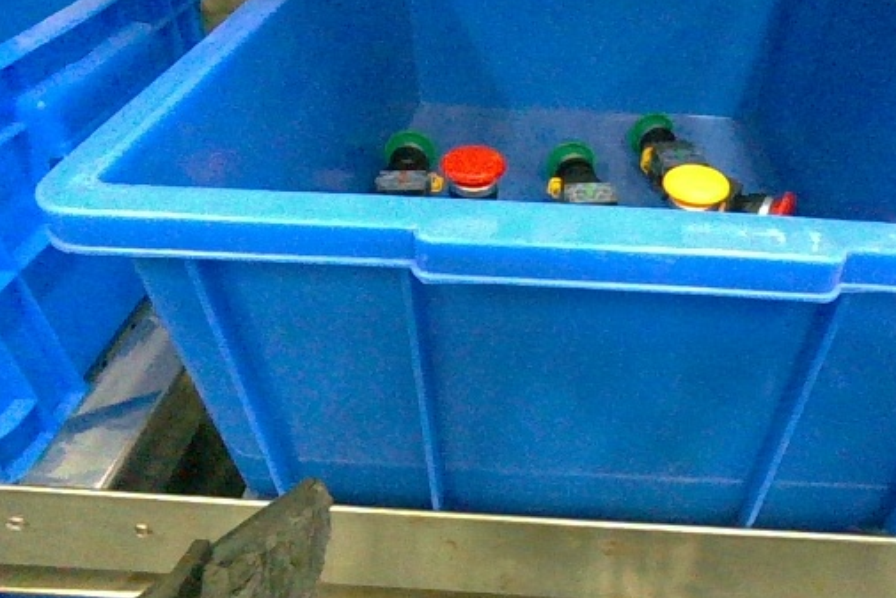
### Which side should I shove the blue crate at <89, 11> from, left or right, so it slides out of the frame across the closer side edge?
Right

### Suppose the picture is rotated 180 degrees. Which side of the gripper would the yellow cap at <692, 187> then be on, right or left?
Left

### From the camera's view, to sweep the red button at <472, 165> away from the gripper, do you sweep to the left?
Yes

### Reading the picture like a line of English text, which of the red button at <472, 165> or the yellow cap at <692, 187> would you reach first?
The red button

